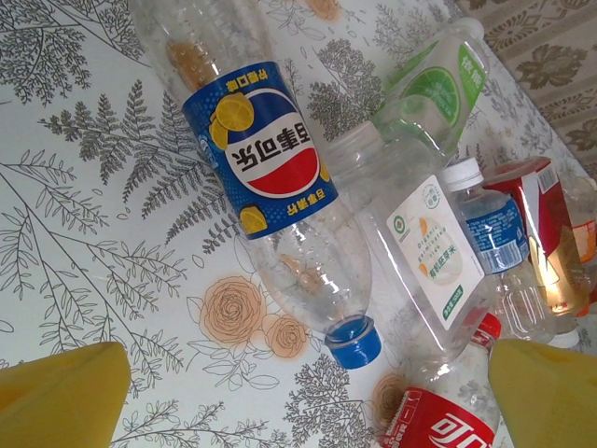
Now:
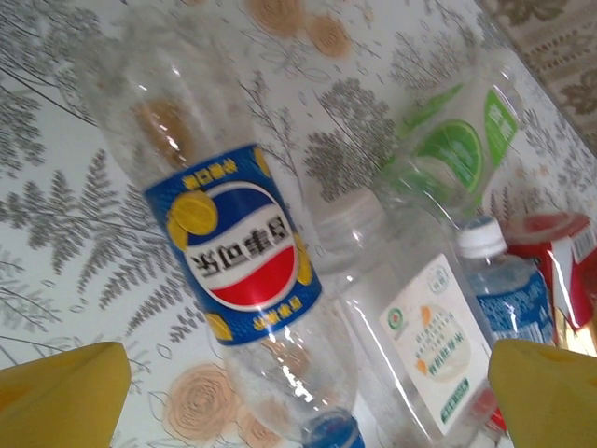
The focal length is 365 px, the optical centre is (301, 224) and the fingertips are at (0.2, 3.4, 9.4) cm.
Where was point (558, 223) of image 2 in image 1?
[525, 164]
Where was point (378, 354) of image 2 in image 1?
[386, 256]
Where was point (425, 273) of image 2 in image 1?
[421, 189]
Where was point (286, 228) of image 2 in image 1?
[308, 133]
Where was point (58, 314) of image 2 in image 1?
[106, 219]
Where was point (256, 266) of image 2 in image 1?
[287, 159]
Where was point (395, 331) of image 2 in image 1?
[399, 235]
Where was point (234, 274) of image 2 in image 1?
[269, 165]
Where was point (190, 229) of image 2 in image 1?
[231, 127]
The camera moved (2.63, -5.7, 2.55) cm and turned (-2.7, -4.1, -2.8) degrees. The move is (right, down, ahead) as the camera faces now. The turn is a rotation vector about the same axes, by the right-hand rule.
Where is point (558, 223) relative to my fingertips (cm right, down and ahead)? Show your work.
Match in image 1: (525, 164)
Lens distortion: small
Without the rotation = (525, 164) rotated by (2.7, 4.1, 2.8) degrees = (568, 155)
Parallax in y = 155 - 223 = -68 px
Pixels from centre = 155 - 224 = -69 px
Depth = (focal length * move down - pixels from centre * move ahead) / parallax = (365 * (-5.7) - (-69) * 2.55) / (-68) = (-2080.5 - (-175.95)) / (-68) = -1904.55 / (-68) = 28.0 cm
Right of the camera: about 20.0 cm
Down from the camera: about -0.1 cm
Offset = (right, down, depth) - fingertips = (20.0, -0.1, 28.0) - (0.2, 3.4, 9.4) = (19.8, -3.5, 18.6) cm
Between the fingers? no
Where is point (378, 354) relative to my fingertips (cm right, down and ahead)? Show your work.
Match in image 1: (386, 256)
Lens distortion: small
Without the rotation = (386, 256) rotated by (2.7, 4.1, 2.8) degrees = (412, 244)
Parallax in y = 244 - 354 = -110 px
Pixels from centre = 244 - 224 = 20 px
Depth = (focal length * move down - pixels from centre * move ahead) / parallax = (365 * (-5.7) - 20 * 2.55) / (-110) = (-2080.5 - 51) / (-110) = -2131.5 / (-110) = 19.4 cm
Right of the camera = (x - centre x) * depth / focal length = (378 - 301) * 19.4 / 365 = 4.1 cm
Down from the camera = (y - centre y) * depth / focal length = (354 - 224) * 19.4 / 365 = 6.9 cm
Offset = (right, down, depth) - fingertips = (4.1, 6.9, 19.4) - (0.2, 3.4, 9.4) = (3.9, 3.5, 10.0) cm
Between the fingers? no
